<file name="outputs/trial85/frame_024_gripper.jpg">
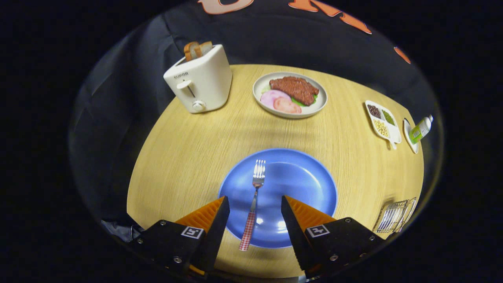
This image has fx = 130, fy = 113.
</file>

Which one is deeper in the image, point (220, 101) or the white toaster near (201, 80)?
Point (220, 101)

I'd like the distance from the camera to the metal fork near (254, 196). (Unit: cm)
21.1cm

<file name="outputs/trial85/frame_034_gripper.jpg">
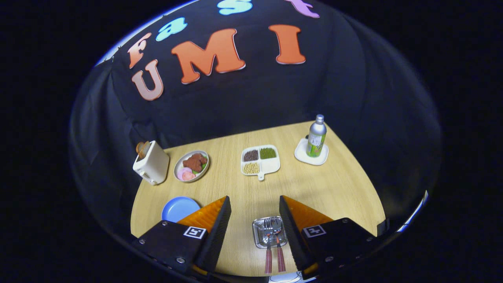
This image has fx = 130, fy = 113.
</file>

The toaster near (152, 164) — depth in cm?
46.8cm

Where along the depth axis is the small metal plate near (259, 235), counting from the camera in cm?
25.9cm

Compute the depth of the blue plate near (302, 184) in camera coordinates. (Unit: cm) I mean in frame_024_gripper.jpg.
21.6cm

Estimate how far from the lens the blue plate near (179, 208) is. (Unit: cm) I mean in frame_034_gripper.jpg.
38.9cm

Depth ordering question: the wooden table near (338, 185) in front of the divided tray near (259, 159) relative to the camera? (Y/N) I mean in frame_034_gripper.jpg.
Y

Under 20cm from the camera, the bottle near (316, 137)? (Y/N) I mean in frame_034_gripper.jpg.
N

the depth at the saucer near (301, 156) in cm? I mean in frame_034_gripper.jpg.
50.4cm

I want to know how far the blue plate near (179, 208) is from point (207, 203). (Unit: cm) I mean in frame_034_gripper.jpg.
13.4cm

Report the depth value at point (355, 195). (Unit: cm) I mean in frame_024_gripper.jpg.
19.2cm

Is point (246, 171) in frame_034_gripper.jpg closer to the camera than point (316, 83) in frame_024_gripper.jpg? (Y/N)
N

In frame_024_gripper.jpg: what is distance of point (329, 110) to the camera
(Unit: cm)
30.1cm

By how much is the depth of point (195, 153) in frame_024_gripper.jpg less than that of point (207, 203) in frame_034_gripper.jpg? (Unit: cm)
12.8cm

